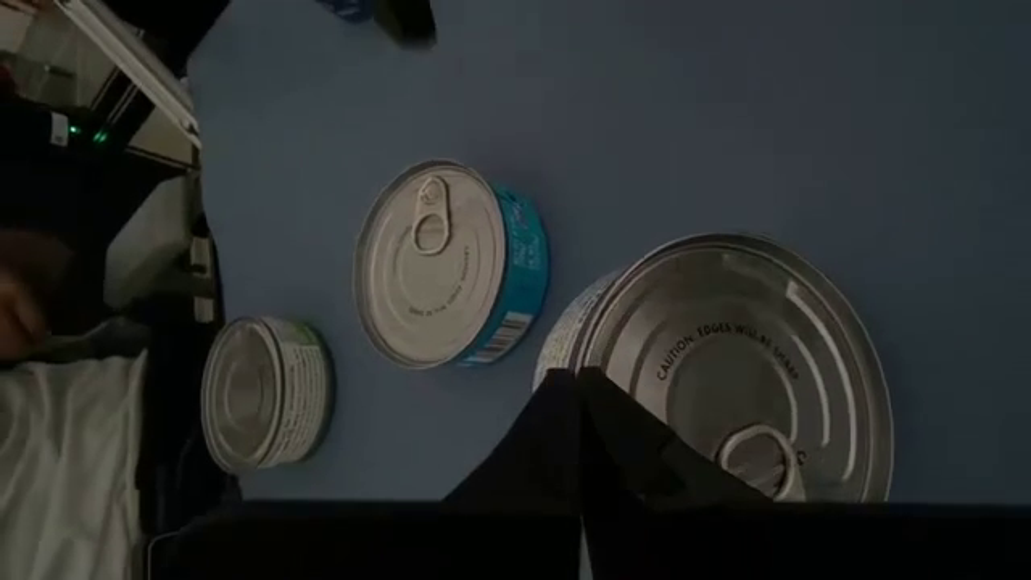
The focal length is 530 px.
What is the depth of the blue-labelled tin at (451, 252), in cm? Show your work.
Physical span ≈ 8.0 cm
Endpoints: (451, 161), (451, 361)
Span in pixels = 361 − 161 = 200 px
Depth = focal length × physical span / span in pixels = 530 × 8.0 / 200 = 21.2 cm
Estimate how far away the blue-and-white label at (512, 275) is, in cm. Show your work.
Physical span ≈ 6.7 cm
Endpoints: (494, 361), (528, 201)
Span in pixels = √((528 − 494)² + (361 − 201)²) = 164 px
Depth = focal length × physical span / span in pixels = 530 × 6.7 / 164 = 21.7 cm
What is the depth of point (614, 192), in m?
0.20
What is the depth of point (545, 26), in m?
0.23
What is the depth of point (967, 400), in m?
0.14
